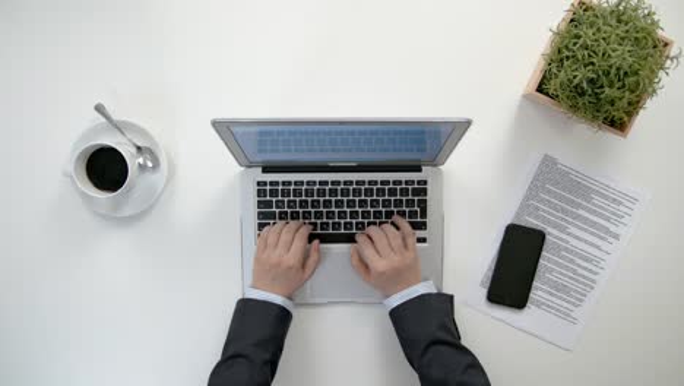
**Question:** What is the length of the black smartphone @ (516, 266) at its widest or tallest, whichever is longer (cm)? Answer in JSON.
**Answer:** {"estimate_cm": 13.4}

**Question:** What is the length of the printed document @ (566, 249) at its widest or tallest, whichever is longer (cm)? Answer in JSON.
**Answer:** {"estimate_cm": 28.1}

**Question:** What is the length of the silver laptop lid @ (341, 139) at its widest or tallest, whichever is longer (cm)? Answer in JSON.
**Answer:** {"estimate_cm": 34.6}

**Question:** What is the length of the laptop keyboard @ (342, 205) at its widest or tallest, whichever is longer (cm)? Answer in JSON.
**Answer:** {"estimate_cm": 26.8}

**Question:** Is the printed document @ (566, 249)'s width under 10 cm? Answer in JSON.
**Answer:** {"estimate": false}

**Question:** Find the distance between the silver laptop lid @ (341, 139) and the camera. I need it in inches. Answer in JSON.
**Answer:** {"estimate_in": 35.5}

